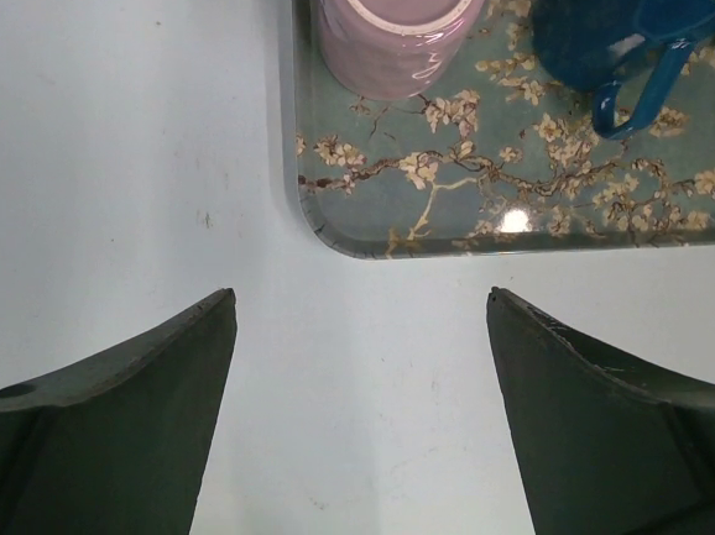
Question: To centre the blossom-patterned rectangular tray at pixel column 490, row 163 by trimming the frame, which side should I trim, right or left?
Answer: left

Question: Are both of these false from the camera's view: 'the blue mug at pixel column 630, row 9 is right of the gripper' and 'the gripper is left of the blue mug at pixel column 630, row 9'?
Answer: no

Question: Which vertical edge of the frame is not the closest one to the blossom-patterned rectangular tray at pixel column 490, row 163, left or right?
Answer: left

